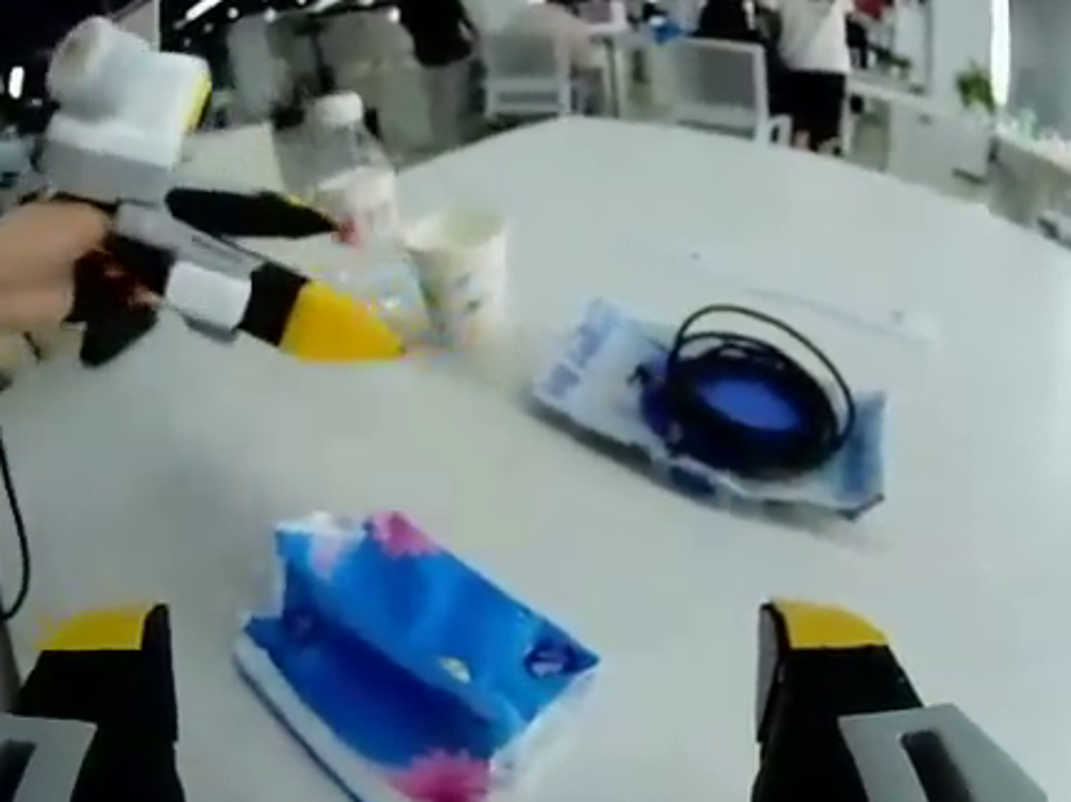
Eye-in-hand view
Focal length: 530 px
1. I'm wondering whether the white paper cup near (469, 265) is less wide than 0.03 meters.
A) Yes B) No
B)
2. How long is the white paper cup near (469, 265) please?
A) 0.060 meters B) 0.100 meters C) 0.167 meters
B)
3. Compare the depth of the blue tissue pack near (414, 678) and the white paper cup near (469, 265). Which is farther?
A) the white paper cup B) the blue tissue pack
A)
